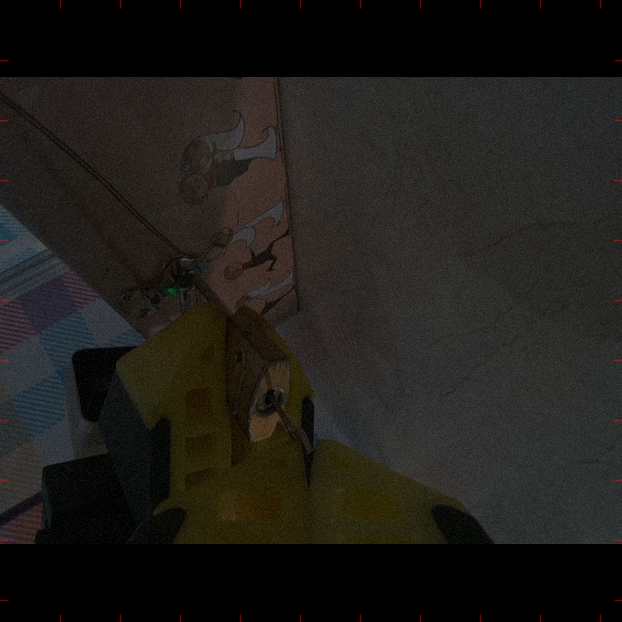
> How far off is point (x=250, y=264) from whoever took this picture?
Roughly 0.192 m.
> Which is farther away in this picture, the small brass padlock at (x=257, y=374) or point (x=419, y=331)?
Point (x=419, y=331).
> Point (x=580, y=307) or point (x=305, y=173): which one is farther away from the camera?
Point (x=305, y=173).
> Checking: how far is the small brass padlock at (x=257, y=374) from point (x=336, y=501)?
Roughly 0.047 m.
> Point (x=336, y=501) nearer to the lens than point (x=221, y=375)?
Yes.
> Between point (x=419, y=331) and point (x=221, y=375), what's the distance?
Roughly 0.068 m.
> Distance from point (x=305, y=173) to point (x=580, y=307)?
Roughly 0.101 m.
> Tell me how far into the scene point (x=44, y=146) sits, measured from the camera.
Roughly 0.100 m.
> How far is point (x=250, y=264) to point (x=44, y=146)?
Roughly 0.102 m.
